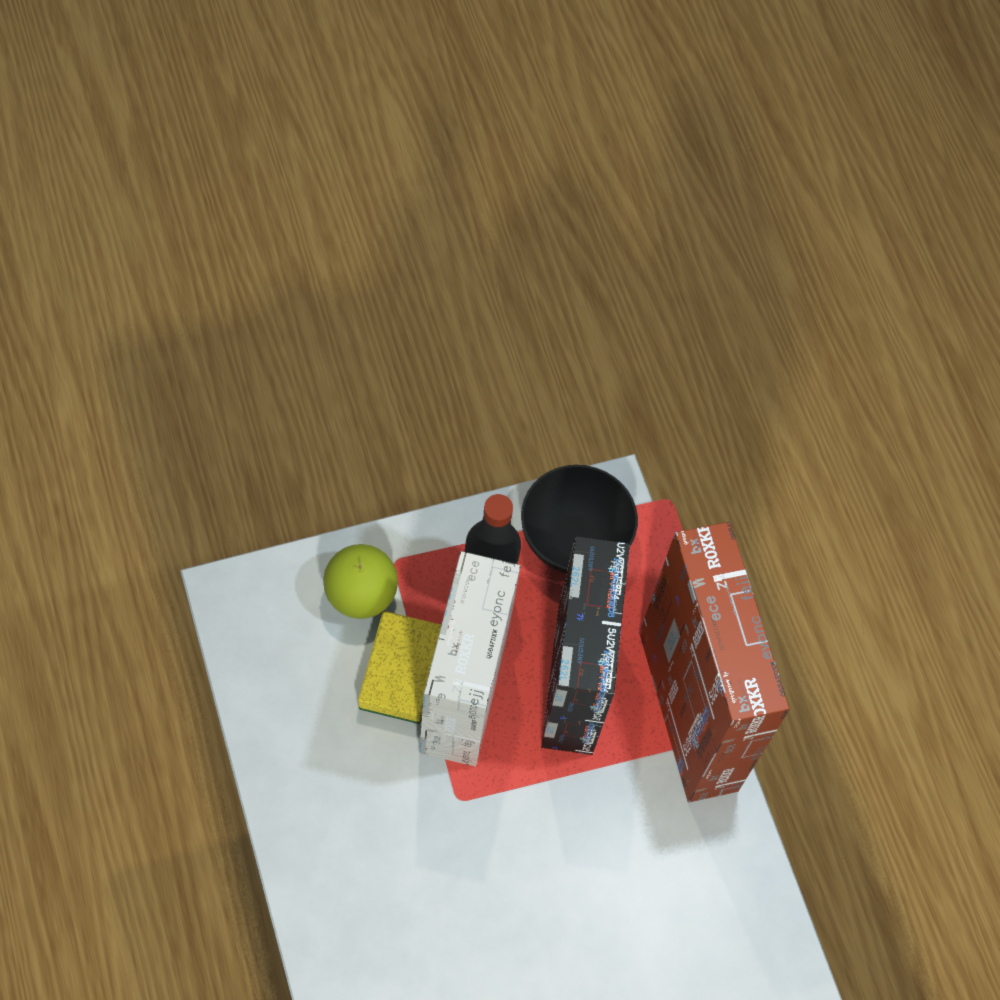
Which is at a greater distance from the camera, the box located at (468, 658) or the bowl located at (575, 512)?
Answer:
The farther one is the bowl.
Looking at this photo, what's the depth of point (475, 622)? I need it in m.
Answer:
Somewhere near 1.89 meters.
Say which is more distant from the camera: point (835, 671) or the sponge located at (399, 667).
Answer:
Point (835, 671), I'd say.
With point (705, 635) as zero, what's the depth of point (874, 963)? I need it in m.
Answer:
The gap is 0.75 meters.
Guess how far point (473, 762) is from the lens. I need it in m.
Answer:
The camera is 2.02 meters from point (473, 762).
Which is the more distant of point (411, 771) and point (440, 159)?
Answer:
Point (440, 159), it's more distant.
